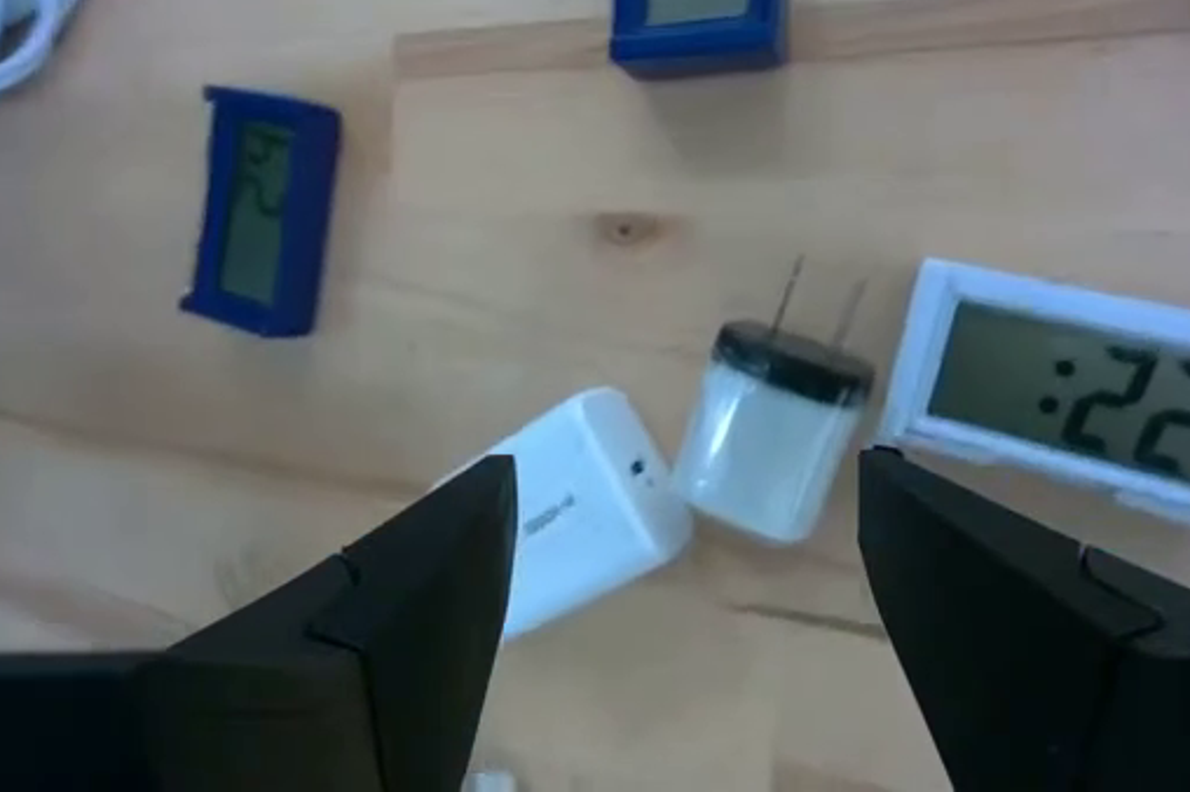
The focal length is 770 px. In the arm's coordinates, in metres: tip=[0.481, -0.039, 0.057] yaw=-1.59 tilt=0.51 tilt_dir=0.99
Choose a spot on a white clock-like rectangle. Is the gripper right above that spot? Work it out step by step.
White clock-like rectangle: pixel (1104, 394)
Spot straight below the gripper: (765, 453)
Offset right in the picture ≈ 0.054 m
Offset up in the picture ≈ 0.012 m
Picture right, in the arm's axes = (cos(yaw), sin(yaw)) = (cos(-1.59), sin(-1.59)) = (-0.019, -1.000)
Picture up, in the arm's axes = (-sin(yaw), cos(yaw)) = (1.000, -0.019)
Move = offset right × picture right + offset up × picture up = 0.054 × (-0.019, -1.000) + 0.012 × (1.000, -0.019) = (0.011, -0.054) m
Goal = tip + move = (0.481, -0.039) + (0.011, -0.054) = (0.492, -0.093) m
Length of the move = √(0.011² + (-0.054)²) = 0.055 m
Lined up (within 0.02 m)? 0.055 ≥ 0.02, so no
